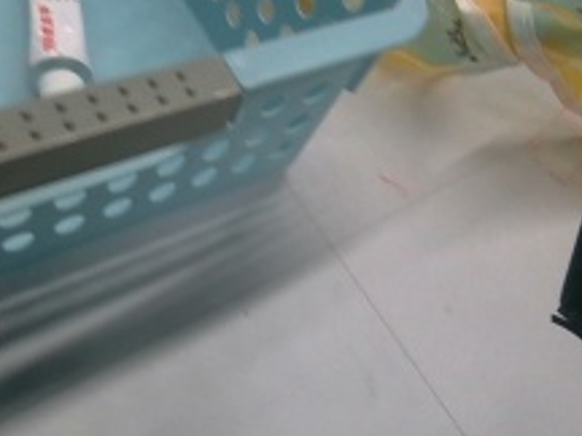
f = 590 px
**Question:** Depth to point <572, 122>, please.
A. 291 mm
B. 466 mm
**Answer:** A

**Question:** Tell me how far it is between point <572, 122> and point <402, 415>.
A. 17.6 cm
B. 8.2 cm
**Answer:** A

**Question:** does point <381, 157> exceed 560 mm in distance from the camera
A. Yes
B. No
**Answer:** B

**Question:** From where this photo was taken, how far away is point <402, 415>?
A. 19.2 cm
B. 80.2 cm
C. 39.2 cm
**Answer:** A

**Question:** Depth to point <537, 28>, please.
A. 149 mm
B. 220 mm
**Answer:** B

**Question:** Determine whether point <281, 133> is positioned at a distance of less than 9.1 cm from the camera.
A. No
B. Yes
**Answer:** A

